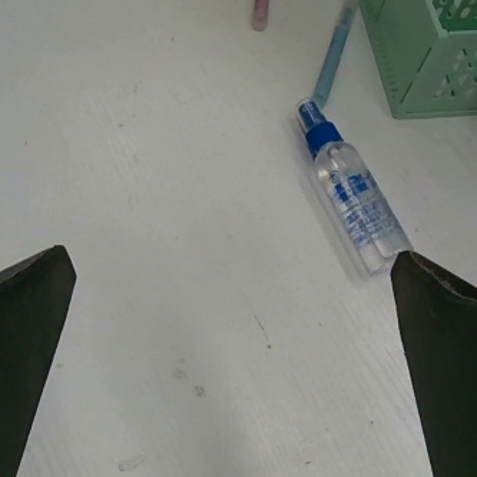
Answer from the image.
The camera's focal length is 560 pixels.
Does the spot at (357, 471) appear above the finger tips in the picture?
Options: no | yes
no

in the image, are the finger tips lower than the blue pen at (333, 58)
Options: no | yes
yes

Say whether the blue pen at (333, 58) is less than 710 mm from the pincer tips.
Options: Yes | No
Yes

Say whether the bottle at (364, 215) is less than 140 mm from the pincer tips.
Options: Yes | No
No

